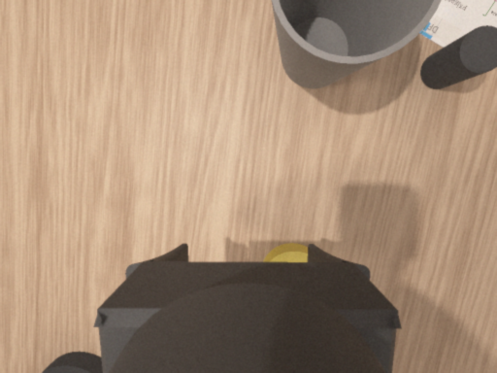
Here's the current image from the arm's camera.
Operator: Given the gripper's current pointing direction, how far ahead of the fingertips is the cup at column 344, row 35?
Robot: roughly 6.4 centimetres
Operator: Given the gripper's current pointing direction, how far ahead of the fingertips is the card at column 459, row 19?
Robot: roughly 6.1 centimetres
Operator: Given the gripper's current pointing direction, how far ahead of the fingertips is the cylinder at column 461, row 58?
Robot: roughly 2.3 centimetres
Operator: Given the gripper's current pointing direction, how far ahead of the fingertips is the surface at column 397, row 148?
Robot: roughly 6.3 centimetres
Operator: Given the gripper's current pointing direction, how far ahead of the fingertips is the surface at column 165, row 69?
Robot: roughly 7.7 centimetres
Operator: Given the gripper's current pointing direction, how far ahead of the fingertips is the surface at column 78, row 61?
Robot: roughly 8.2 centimetres
